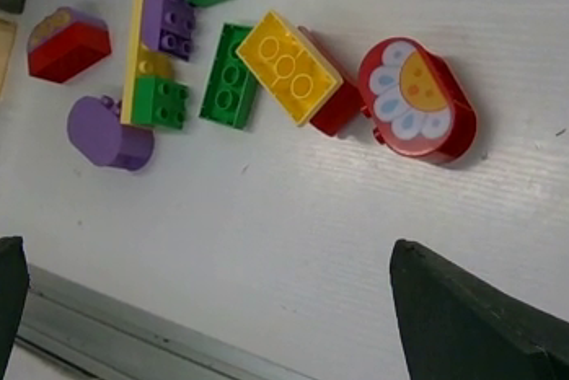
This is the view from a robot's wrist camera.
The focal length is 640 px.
If I put my fingers on the right side of the yellow brick at <291, 69>, from the camera's view, are they between the yellow brick at <291, 69> and the purple brick at <168, 17>? -> no
Reading the scene left to right like a line of text, which comes first, the purple brick at <168, 17> or the yellow brick at <291, 69>? -> the purple brick
